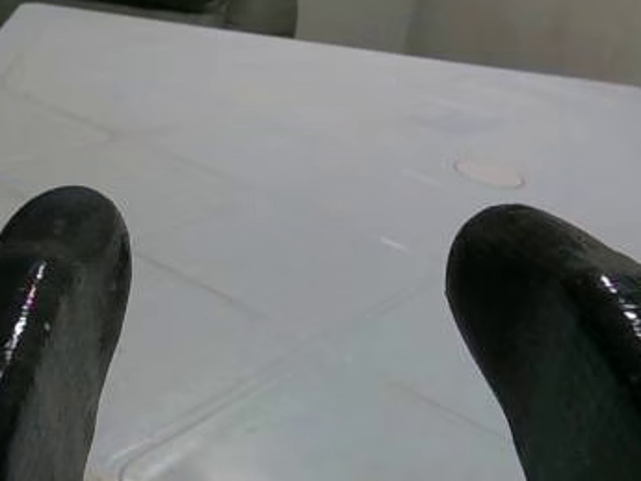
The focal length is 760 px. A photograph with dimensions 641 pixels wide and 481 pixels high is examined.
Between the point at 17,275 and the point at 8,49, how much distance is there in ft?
2.04

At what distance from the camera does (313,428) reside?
0.871 feet

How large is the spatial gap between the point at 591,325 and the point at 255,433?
19.5 centimetres

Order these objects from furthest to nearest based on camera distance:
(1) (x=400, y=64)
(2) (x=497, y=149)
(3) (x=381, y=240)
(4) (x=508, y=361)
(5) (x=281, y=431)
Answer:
(1) (x=400, y=64)
(2) (x=497, y=149)
(3) (x=381, y=240)
(5) (x=281, y=431)
(4) (x=508, y=361)

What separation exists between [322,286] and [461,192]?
18.7 cm

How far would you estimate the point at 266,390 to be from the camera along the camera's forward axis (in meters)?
0.28

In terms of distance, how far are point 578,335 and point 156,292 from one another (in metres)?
0.26

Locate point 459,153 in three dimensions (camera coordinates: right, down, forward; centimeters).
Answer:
(10.4, -6.7, 58.2)

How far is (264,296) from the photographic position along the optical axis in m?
0.33

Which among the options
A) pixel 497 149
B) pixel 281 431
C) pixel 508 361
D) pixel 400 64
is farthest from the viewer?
pixel 400 64

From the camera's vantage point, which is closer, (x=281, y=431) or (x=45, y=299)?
(x=45, y=299)

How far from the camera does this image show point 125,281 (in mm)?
101

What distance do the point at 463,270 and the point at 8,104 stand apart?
1.500 ft

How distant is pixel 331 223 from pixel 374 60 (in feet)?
1.46

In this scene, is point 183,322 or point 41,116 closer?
point 183,322

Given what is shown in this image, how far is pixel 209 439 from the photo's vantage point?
0.25 metres

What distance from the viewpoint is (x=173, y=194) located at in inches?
16.22

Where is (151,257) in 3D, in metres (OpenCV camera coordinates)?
(-0.079, 0.008, 0.343)

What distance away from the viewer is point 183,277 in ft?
1.09

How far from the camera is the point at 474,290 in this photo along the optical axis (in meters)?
0.10

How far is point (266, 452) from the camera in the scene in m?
0.25

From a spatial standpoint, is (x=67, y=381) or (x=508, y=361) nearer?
(x=67, y=381)

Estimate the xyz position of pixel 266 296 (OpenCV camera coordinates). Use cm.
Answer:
(-2.5, 2.4, 33.5)
